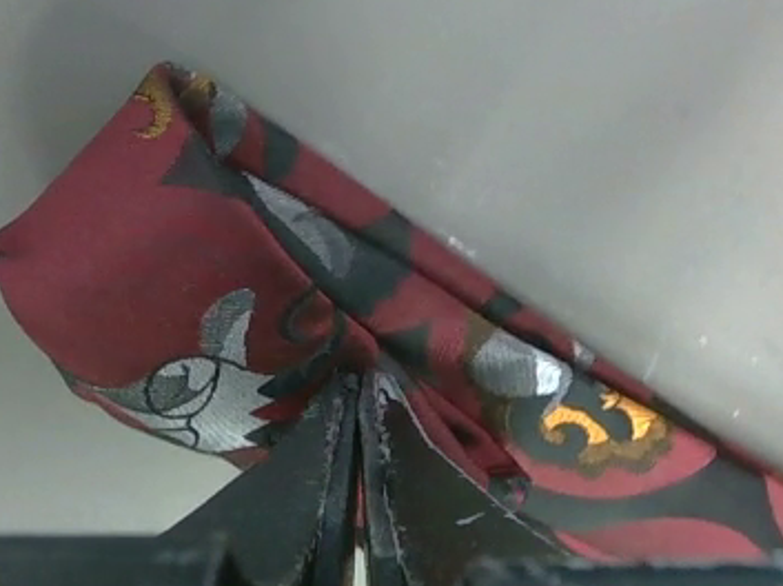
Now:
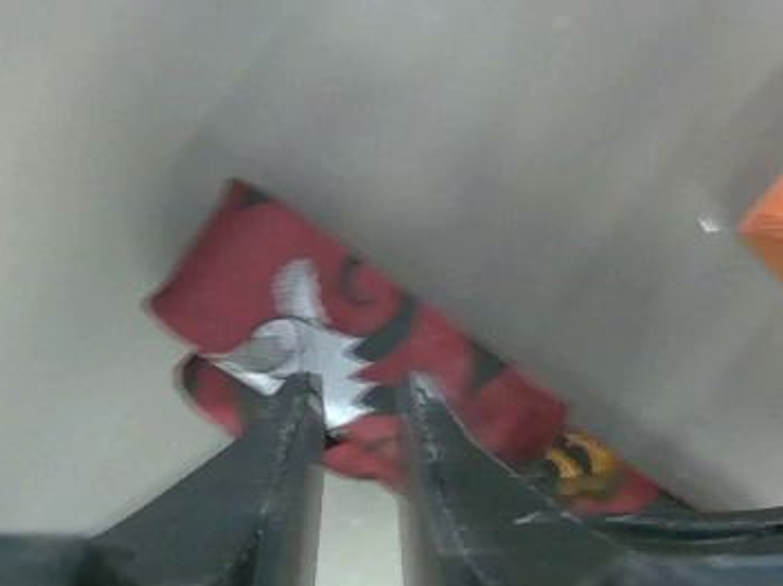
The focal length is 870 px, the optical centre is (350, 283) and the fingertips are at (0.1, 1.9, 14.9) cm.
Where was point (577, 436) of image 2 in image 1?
[614, 394]
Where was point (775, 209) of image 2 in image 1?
out of view
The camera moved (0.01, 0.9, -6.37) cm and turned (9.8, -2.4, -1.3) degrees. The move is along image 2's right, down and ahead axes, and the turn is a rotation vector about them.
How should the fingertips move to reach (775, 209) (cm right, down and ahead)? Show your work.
Same point in image 1: out of view, so can't triangulate
Depth by eye ≈ 22.3 cm
Right of the camera = (x − centre x) × depth / focal length = (775 − 350) × 22.3 / 870 = 10.9 cm
Down from the camera = (y − centre y) × depth / focal length = (209 − 283) × 22.3 / 870 = -1.9 cm
Offset = (right, down, depth) − fingertips = (10.9, -1.9, 22.3) − (0.1, 1.9, 14.9) = (10.8, -3.8, 7.4) cm
Between the fingers? no
